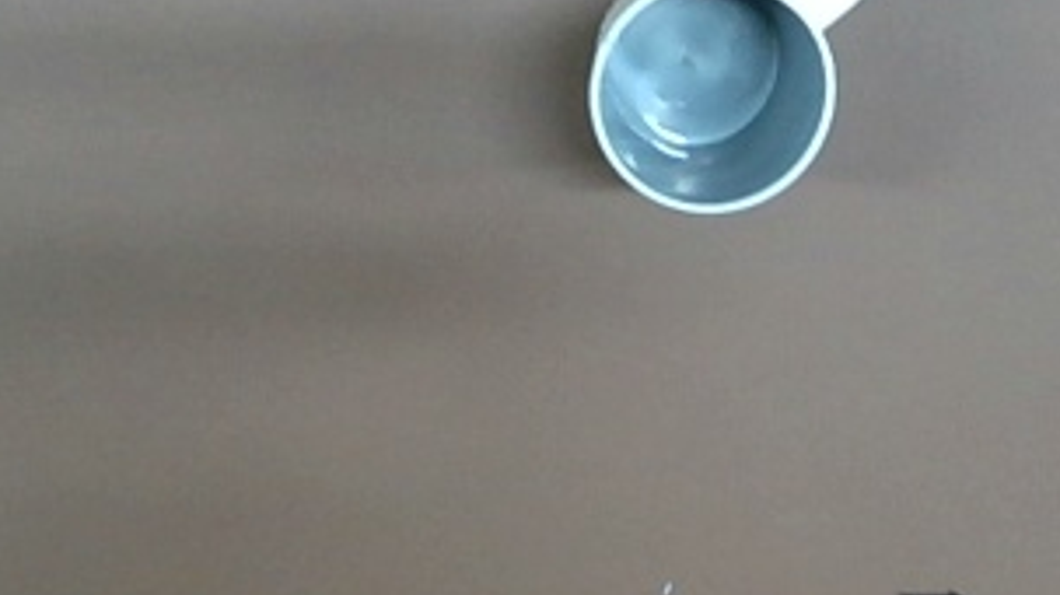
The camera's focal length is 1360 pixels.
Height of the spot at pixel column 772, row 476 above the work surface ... 0 cm.
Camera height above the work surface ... 55 cm.
